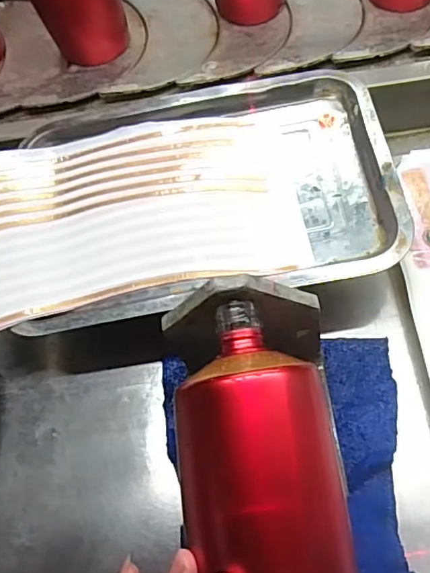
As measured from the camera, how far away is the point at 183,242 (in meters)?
0.405

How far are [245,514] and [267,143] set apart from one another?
0.294 metres

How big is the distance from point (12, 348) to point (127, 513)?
16.1cm

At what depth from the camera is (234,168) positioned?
423 millimetres

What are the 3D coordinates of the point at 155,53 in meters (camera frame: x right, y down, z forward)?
(-0.059, -0.240, 0.546)

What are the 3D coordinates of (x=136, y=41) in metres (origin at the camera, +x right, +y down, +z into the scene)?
(-0.080, -0.257, 0.557)

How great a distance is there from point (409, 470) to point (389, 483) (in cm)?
1.8

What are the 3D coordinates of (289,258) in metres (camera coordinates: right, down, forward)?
(0.055, -0.020, 0.374)

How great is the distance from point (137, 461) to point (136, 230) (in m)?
0.176

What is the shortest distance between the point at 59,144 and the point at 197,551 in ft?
1.140

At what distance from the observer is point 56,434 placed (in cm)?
40.0

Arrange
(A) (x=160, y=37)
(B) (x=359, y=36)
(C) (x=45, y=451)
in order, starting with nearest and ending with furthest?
(C) (x=45, y=451) < (B) (x=359, y=36) < (A) (x=160, y=37)

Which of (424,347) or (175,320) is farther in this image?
(424,347)

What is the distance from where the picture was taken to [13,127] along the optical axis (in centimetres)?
50.8

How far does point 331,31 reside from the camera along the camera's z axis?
51.9cm

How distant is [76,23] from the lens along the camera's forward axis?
0.517 metres

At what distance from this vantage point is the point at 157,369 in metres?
0.412

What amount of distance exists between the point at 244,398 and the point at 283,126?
264 millimetres

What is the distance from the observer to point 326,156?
41.4 cm

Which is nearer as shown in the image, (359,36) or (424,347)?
(424,347)

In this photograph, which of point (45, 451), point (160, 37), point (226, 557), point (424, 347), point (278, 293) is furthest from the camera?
point (160, 37)

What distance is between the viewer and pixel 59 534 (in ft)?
1.212

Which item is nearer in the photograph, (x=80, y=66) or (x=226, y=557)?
(x=226, y=557)
